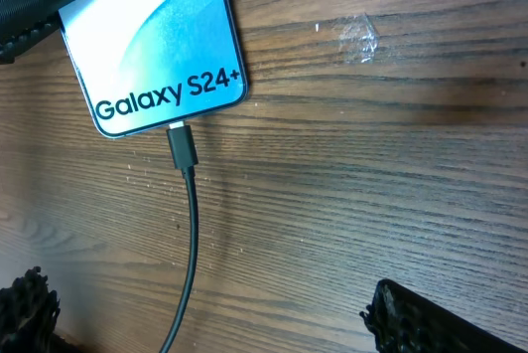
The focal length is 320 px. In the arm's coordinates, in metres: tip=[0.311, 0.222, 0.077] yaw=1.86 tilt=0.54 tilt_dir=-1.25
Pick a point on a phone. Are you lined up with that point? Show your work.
Phone: at (154, 49)
Going straight down, the gripper lands at: (306, 184)
Error right in the image ≈ -0.070 m
Error up in the image ≈ 0.063 m
Image right, in the arm's axes = (cos(yaw), sin(yaw)) = (cos(1.86), sin(1.86)) = (-0.285, 0.958)
Image up, in the arm's axes = (-sin(yaw), cos(yaw)) = (-0.958, -0.285)
Move = error right × image right + error up × image up = -0.070 × (-0.285, 0.958) + 0.063 × (-0.958, -0.285) = (-0.040, -0.085) m
Goal = tip + move = (0.311, 0.222) + (-0.040, -0.085) = (0.271, 0.137) m
Distance to move = √((-0.040)² + (-0.085)²) = 0.094 m
Lined up (within 0.02 m)? 0.094 ≥ 0.02, so no
